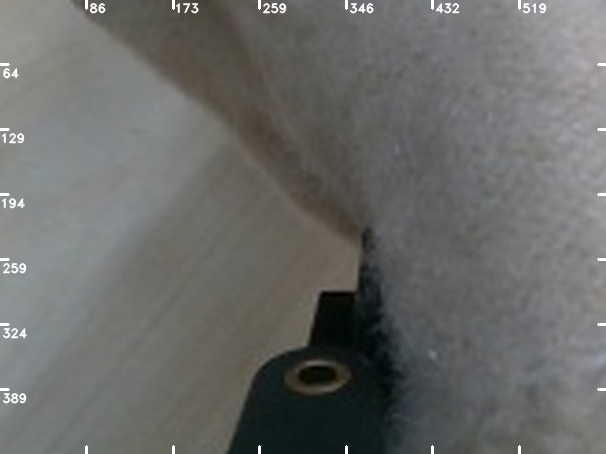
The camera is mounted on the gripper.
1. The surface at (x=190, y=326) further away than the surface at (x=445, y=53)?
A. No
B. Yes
B
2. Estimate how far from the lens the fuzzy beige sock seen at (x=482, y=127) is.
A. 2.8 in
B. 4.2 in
A
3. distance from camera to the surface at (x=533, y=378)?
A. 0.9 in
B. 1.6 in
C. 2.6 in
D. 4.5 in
C
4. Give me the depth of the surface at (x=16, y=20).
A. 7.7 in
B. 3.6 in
A
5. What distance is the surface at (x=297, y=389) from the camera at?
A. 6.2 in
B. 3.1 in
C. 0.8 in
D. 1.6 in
B
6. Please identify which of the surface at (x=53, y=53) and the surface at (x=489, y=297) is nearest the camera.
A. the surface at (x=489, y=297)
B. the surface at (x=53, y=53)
A
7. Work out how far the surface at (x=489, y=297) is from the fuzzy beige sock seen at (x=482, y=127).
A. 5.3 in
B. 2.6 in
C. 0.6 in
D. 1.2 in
C
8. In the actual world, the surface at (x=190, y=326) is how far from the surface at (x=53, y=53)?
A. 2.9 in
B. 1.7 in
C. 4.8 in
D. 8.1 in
A
